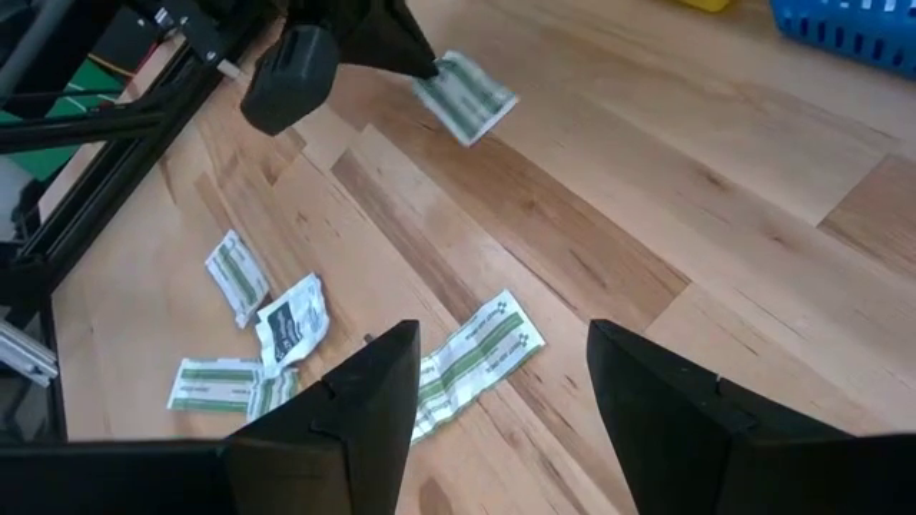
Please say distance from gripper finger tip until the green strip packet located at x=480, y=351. 12.1 cm
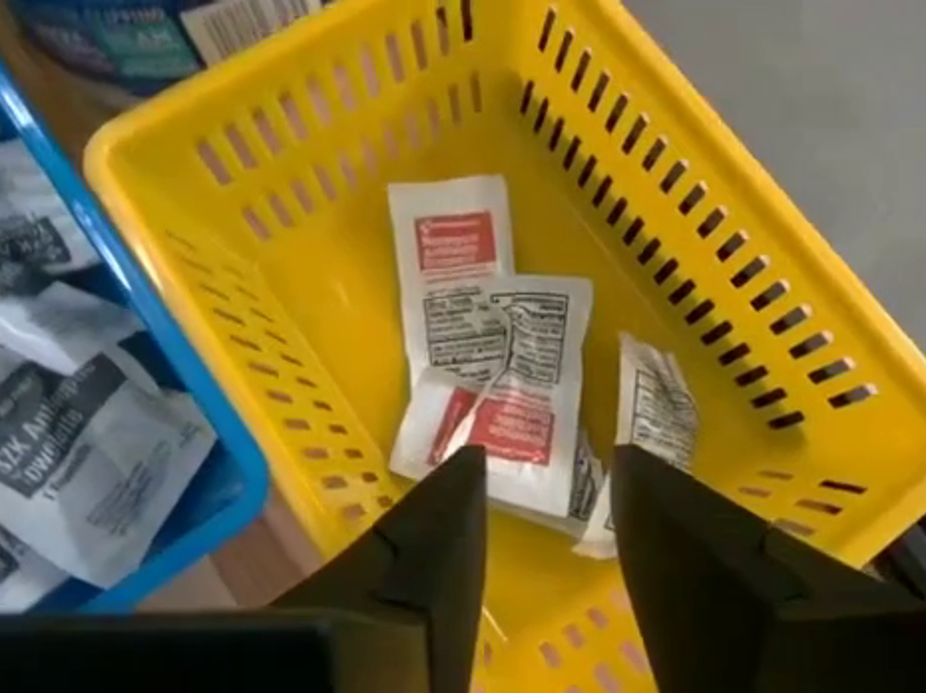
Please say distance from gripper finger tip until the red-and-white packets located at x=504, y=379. 6.1 cm
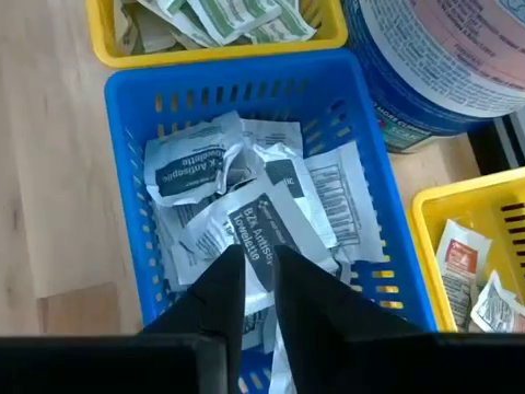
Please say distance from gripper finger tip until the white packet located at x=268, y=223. 3.6 cm
